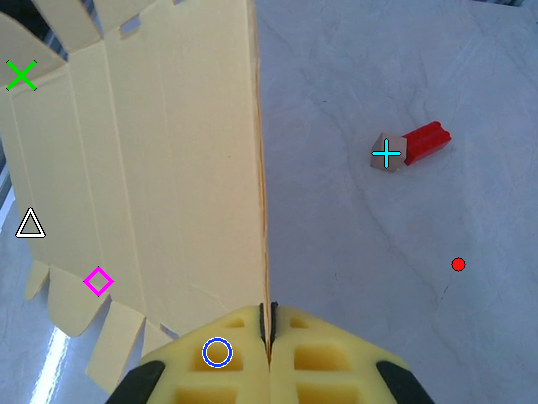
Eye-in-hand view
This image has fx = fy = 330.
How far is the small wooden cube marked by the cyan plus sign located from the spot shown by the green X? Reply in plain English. The segment joining the small wooden cube marked by the cyan plus sign and the spot shown by the green X has a length of 0.338 metres.
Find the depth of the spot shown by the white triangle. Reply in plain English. The spot shown by the white triangle appears at a camera distance of 0.268 metres.
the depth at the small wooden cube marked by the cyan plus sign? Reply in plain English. The estimated depth of the small wooden cube marked by the cyan plus sign from the camera is 0.369 metres.
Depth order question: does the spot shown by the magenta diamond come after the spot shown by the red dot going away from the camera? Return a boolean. False
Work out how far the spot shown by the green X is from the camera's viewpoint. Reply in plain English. From the viewpoint of this photo, the spot shown by the green X is 0.223 metres away.
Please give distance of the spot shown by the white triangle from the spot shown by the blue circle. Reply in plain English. As the crow flies, the spot shown by the white triangle to the spot shown by the blue circle is 0.269 metres.
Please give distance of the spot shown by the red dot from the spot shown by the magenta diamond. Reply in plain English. The vector from the spot shown by the red dot to the spot shown by the magenta diamond has a length of 0.345 metres.
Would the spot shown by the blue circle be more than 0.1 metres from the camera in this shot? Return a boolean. False
